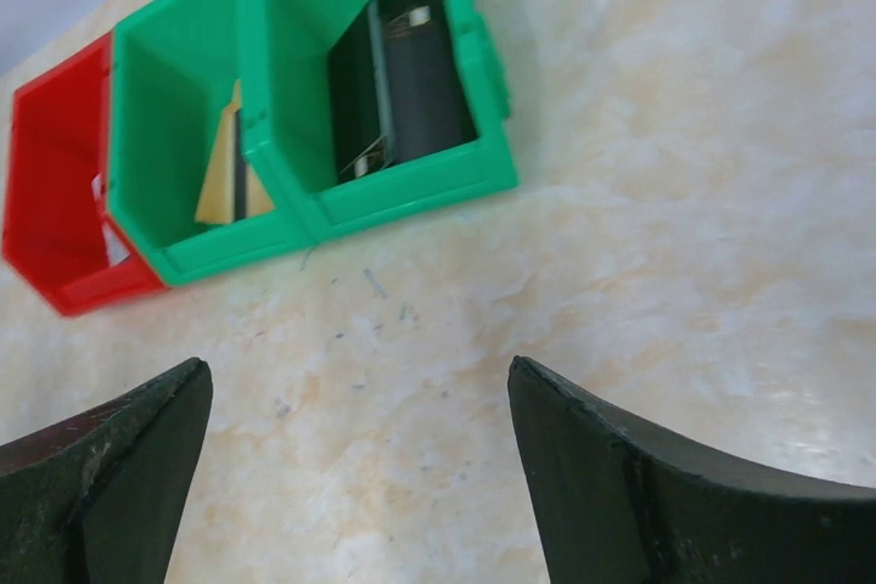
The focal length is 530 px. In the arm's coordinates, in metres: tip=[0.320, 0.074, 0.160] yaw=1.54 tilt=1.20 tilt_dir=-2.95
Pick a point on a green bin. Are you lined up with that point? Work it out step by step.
Green bin: pixel (292, 29)
Where the gripper would land if it went straight down: (498, 401)
Offset right in the image ≈ -0.092 m
Offset up in the image ≈ 0.215 m
Image right, in the arm's axes = (cos(yaw), sin(yaw)) = (cos(1.54), sin(1.54)) = (0.031, 1.000)
Image up, in the arm's axes = (-sin(yaw), cos(yaw)) = (-1.000, 0.031)
Move = offset right · image right + offset up · image up = -0.092 · (0.031, 1.000) + 0.215 · (-1.000, 0.031) = (-0.218, -0.085) m
Target = tip + move = (0.320, 0.074) + (-0.218, -0.085) = (0.102, -0.011) m
Length of the move = √((-0.218)² + (-0.085)²) = 0.234 m
Lined up (within 0.02 m)? 0.234 ≥ 0.02, so no
